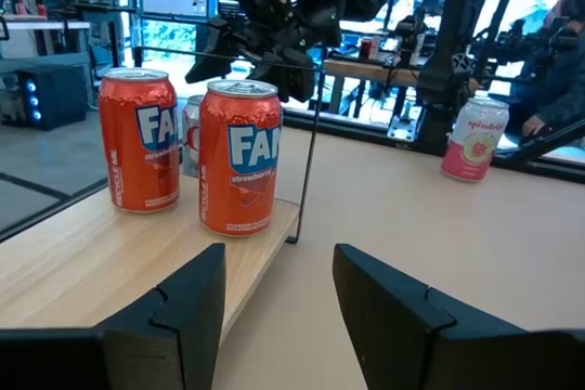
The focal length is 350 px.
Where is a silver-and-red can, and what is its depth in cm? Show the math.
Pixel: (484, 115)
Edge pixels: (459, 179), (490, 100)
Size in pixels = sqrt((490 - 459)^2 + (179 - 100)^2) = 85 px
True size ≈ 13.2 cm
Distance from the camera = focal length * true size / size in pixels = 350 * 13.2 / 85 = 54.4 cm
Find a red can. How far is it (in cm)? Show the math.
Pixel: (138, 98)
Edge pixels: (104, 141), (176, 139)
Size in pixels = sqrt((176 - 104)^2 + (141 - 139)^2) = 72 px
True size ≈ 6.1 cm
Distance from the camera = focal length * true size / size in pixels = 350 * 6.1 / 72 = 29.7 cm
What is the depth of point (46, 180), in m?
2.193
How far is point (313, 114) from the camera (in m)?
0.838
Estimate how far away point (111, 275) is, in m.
0.250
